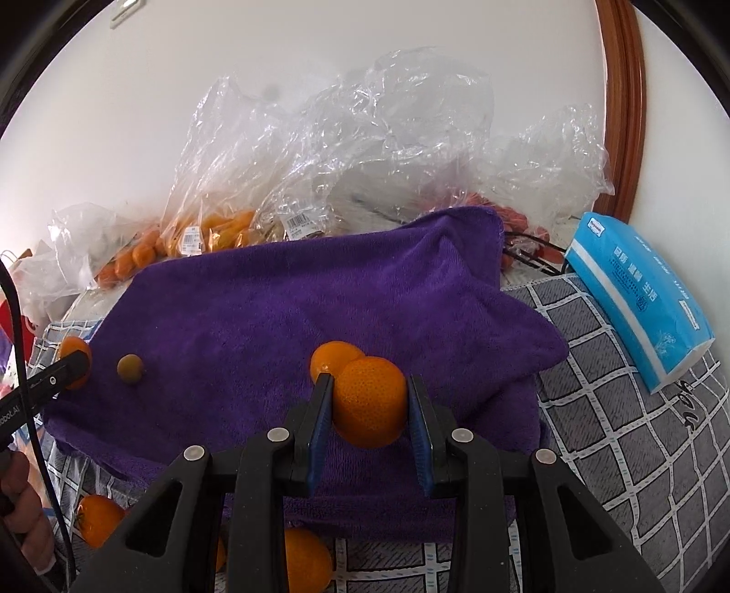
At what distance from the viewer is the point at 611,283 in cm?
16.3

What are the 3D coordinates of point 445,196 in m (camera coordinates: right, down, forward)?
(0.071, -0.107, 0.241)

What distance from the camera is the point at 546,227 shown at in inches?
10.60

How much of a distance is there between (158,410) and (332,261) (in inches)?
7.44

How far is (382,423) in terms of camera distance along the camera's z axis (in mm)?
103

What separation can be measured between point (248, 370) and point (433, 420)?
0.136m

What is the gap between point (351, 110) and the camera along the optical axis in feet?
0.668

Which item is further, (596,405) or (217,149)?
(217,149)

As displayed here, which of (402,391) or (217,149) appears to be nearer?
(402,391)

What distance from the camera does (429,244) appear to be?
8.67 inches

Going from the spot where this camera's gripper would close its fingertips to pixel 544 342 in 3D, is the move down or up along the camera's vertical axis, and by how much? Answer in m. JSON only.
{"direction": "up", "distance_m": 0.019}

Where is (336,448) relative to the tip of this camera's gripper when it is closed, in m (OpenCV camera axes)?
(-0.019, 0.034, 0.002)

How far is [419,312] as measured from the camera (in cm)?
19.7

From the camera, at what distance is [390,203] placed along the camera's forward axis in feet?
0.835

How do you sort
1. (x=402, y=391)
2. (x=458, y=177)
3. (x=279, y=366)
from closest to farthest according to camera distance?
(x=402, y=391) < (x=279, y=366) < (x=458, y=177)

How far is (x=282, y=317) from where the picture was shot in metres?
0.211

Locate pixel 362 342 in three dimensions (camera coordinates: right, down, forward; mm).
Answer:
(-5, 21, 185)

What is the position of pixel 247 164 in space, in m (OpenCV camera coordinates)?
(-0.148, -0.177, 0.284)

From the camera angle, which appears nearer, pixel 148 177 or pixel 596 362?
pixel 596 362

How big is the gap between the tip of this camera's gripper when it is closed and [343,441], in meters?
0.034

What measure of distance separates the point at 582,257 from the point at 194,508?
11.55 inches

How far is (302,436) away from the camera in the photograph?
0.077 m

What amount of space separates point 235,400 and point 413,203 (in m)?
0.224

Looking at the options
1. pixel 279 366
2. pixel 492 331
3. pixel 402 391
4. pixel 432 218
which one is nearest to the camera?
pixel 402 391

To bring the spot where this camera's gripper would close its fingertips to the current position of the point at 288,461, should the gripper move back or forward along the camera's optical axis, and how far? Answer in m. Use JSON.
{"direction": "back", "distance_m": 0.058}

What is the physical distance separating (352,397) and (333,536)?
2.74 inches

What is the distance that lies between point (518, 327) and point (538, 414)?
0.173ft
